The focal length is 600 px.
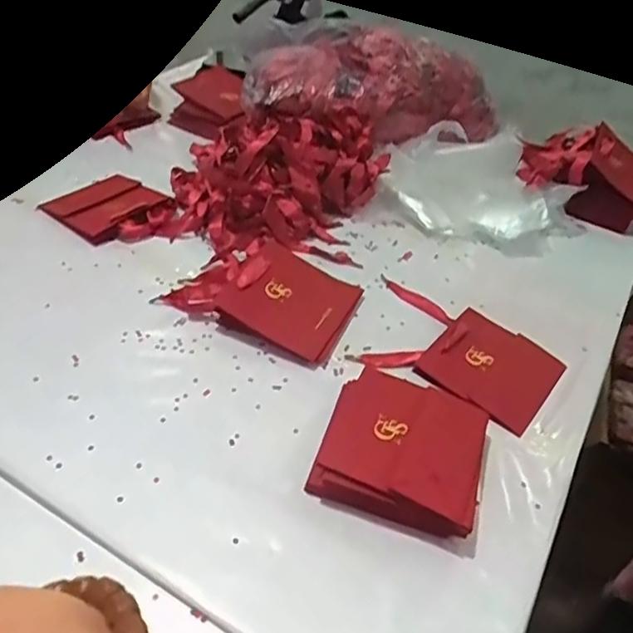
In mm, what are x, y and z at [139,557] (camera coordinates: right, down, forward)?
(-155, 210, 527)

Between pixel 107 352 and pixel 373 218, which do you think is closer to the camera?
pixel 107 352

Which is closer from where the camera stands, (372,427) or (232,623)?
(232,623)

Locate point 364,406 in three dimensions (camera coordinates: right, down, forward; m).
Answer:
(0.049, 0.093, 0.624)

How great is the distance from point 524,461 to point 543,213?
1.428ft

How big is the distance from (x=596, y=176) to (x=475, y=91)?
0.262m

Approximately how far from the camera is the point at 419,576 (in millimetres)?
529

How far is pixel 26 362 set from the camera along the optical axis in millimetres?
671

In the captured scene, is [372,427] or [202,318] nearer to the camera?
[372,427]

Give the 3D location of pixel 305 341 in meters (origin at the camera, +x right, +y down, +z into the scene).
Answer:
(-0.013, 0.029, 0.710)

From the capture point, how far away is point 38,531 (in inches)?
21.22

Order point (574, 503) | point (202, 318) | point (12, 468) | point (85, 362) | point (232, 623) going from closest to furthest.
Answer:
point (232, 623), point (12, 468), point (85, 362), point (202, 318), point (574, 503)

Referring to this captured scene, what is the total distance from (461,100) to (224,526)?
80.3 cm

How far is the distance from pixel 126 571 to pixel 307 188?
1.852 ft

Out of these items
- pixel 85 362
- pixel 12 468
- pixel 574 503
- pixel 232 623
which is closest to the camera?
pixel 232 623

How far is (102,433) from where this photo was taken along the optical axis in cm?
61.0

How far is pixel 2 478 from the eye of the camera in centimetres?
57.0

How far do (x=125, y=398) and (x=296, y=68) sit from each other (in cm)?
58.8

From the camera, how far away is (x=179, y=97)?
3.821 feet

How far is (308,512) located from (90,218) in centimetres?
52.9

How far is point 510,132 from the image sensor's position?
1.018m

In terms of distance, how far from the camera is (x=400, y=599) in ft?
1.684

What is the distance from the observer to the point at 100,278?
31.17 inches
